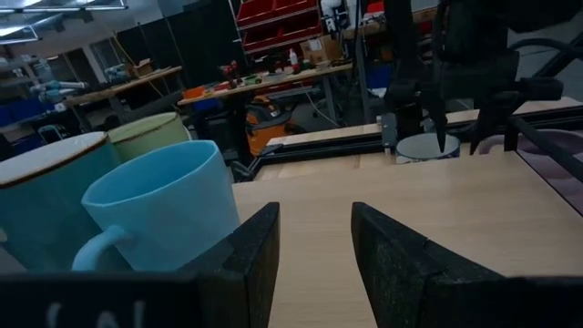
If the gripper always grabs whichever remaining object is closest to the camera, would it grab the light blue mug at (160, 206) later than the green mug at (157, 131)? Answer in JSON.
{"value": "no"}
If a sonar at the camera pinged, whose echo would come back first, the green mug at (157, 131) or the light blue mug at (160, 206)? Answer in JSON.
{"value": "the light blue mug"}
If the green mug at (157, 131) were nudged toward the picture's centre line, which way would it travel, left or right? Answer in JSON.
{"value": "right"}
